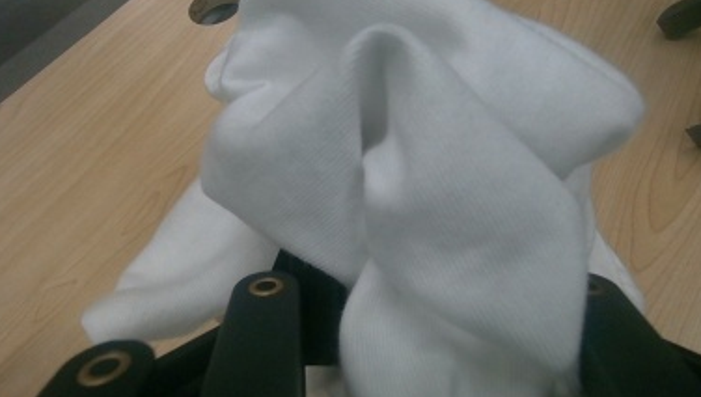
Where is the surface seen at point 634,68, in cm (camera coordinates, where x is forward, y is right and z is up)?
(27.5, 19.9, 9.1)

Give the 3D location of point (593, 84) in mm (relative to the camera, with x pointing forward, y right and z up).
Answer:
(68, 42, 20)

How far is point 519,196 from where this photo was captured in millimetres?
60

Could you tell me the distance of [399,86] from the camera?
66 mm

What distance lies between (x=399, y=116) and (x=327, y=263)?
3.2 cm

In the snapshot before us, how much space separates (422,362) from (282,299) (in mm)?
27

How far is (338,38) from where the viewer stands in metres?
0.078

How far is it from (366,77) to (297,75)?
0.86 inches

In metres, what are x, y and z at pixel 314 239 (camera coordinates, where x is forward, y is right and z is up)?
(0.078, -0.007, -0.008)

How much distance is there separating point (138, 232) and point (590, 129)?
0.895 ft

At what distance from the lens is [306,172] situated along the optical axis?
2.85 inches

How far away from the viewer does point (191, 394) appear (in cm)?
6.5

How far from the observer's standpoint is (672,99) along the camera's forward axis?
0.854ft

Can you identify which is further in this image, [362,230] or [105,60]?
[105,60]

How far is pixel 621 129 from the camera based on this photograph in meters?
0.068

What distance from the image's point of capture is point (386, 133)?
0.227 feet

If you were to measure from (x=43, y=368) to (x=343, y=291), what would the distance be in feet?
0.810

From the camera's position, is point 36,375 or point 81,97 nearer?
point 36,375

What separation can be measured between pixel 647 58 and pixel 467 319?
310 mm

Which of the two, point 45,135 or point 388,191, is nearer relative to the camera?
point 388,191

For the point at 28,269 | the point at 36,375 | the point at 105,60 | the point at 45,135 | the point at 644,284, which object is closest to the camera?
the point at 644,284

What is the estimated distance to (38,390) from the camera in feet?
0.759

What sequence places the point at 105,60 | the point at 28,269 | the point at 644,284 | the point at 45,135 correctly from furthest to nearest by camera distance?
the point at 105,60 > the point at 45,135 > the point at 28,269 > the point at 644,284
